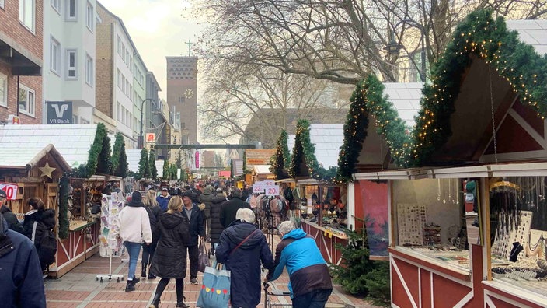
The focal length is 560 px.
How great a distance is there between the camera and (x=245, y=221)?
6582mm

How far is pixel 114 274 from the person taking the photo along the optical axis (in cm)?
1154

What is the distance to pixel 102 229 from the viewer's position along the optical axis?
12.2 metres

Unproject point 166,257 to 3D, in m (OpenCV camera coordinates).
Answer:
(-1.58, 1.52, 8.26)

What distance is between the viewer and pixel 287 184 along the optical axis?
26.4 m

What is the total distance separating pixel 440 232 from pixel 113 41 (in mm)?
39680

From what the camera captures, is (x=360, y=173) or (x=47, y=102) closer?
(x=360, y=173)

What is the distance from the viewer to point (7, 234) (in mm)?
3346

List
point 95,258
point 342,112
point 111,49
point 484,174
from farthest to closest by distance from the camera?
1. point 342,112
2. point 111,49
3. point 95,258
4. point 484,174

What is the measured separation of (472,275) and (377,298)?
3.38 m

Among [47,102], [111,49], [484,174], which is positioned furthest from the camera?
[111,49]

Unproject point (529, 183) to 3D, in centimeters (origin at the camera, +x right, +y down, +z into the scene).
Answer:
(310, 36, 677)

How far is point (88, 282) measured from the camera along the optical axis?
1110 centimetres

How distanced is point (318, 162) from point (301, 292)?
6907 millimetres

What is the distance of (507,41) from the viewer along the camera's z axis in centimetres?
484

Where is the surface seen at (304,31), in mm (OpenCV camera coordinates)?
(1101, -4283, 19594)

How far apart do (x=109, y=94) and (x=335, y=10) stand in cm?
2795

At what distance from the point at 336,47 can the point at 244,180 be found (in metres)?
24.5

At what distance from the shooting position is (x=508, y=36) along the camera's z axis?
4.85 meters

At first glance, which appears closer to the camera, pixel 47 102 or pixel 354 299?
pixel 354 299

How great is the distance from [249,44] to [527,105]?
53.0ft

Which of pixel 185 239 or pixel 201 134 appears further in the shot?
pixel 201 134

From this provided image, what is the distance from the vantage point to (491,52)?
5.08m
